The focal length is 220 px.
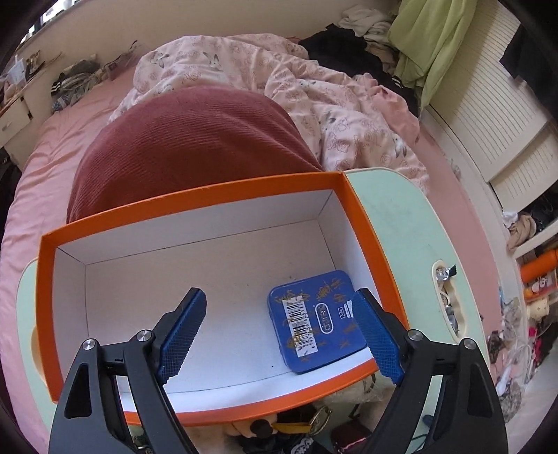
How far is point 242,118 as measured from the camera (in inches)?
7.99

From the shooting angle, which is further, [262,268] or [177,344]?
[262,268]

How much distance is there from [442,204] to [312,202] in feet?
2.09

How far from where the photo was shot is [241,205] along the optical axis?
147mm

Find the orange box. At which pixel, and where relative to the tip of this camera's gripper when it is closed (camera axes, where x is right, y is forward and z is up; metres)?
[195, 202], offset (-0.052, -0.002, 0.055)

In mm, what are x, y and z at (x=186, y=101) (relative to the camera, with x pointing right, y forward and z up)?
(-103, 191, 149)

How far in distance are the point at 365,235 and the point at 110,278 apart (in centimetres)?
20.7

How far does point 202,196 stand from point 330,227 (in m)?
0.10

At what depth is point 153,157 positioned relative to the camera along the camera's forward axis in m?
0.17

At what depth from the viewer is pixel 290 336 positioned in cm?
13.7

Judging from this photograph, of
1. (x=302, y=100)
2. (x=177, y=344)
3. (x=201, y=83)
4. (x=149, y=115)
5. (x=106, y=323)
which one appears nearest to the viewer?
(x=177, y=344)

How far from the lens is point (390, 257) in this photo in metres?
0.19

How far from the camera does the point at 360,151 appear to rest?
1.165ft

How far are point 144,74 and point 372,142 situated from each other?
56.5 cm

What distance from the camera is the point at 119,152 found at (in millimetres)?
159

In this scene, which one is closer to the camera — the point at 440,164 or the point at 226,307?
the point at 226,307

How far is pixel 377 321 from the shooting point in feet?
0.25

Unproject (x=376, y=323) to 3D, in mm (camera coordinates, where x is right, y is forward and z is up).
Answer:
(42, 78, -38)
